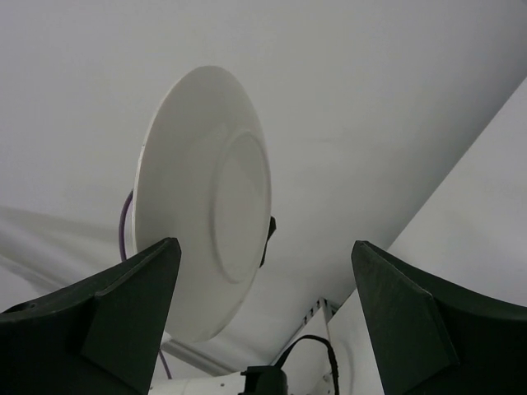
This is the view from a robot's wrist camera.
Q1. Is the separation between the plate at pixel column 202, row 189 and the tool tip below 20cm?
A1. yep

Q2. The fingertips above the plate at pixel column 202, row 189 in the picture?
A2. nope

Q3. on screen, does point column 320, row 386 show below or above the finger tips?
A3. below

